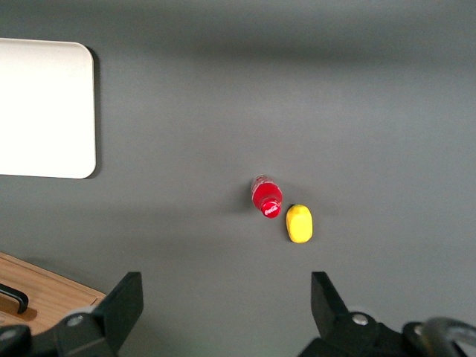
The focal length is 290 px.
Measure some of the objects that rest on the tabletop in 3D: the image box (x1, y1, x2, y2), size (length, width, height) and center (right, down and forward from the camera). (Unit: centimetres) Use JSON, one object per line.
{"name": "red bottle", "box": [251, 175, 283, 219], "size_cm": [4.4, 4.1, 18.5], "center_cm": [4.8, 2.2, 50.4]}
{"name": "yellow oval object", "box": [286, 205, 312, 243], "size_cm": [7.3, 4.9, 4.4], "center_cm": [12.3, 8.9, 58.5]}

